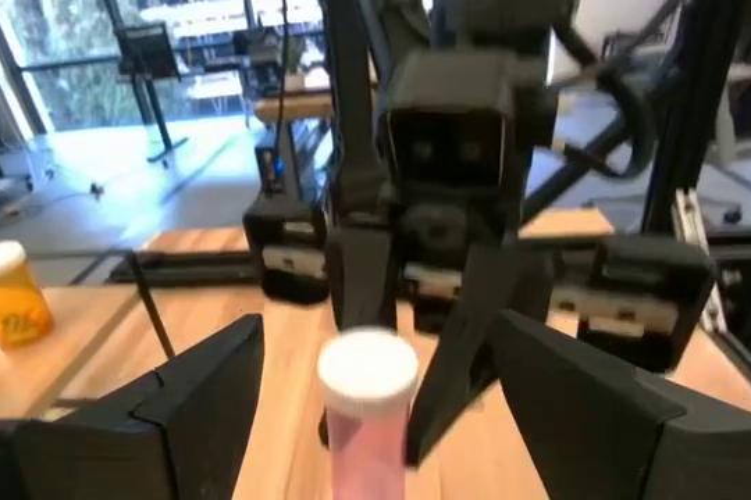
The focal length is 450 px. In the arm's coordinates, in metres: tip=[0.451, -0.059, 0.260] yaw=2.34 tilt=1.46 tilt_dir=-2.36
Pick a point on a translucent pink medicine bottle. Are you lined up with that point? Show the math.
Translucent pink medicine bottle: pixel (366, 359)
Going straight down, the gripper lands at: (380, 373)
Gap right in the image ≈ -0.004 m
Gap up in the image ≈ 0.005 m
Image right, in the arm's axes = (cos(yaw), sin(yaw)) = (cos(2.34), sin(2.34)) = (-0.696, 0.718)
Image up, in the arm's axes = (-sin(yaw), cos(yaw)) = (-0.718, -0.696)
Move = gap right × image right + gap up × image up = -0.004 × (-0.696, 0.718) + 0.005 × (-0.718, -0.696) = (-0.001, -0.006) m
New position = tip + move = (0.451, -0.059) + (-0.001, -0.006) = (0.450, -0.065) m
Length of the move = √((-0.001)² + (-0.006)²) = 0.006 m
Lined up (within 0.02 m)? 0.006 < 0.02, so yes
